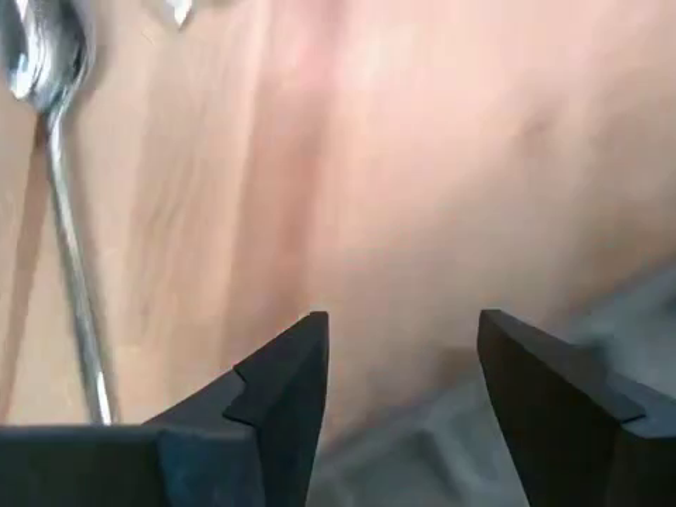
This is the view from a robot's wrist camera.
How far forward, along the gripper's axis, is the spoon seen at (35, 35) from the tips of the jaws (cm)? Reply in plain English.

10.0 cm more.

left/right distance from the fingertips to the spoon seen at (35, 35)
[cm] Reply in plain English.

Maybe 14.0 cm left.

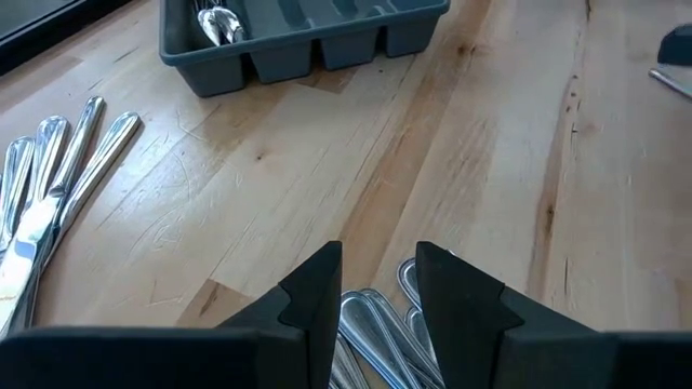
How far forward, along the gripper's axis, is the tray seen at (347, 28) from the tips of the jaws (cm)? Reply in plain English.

21.1 cm more.

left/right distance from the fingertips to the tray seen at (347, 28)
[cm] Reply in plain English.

Maybe 1.1 cm left.

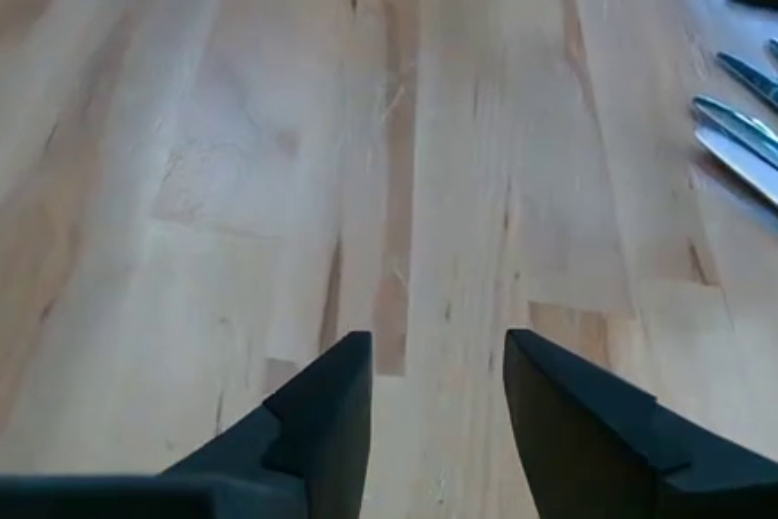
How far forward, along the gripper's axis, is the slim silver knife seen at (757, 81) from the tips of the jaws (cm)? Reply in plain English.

23.6 cm more.

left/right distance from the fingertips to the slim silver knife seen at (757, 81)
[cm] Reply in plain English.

Maybe 19.2 cm right.

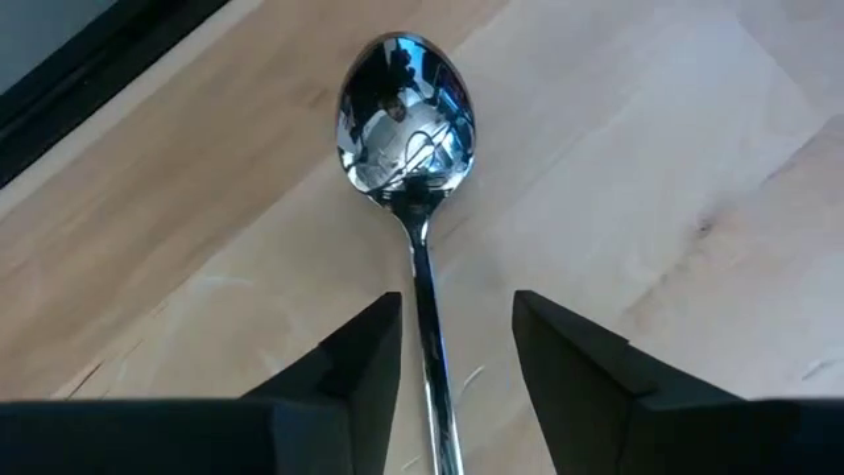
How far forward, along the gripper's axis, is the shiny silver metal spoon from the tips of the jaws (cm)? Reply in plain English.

1.6 cm more.

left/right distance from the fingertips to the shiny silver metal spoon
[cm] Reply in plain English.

Maybe 1.5 cm left.

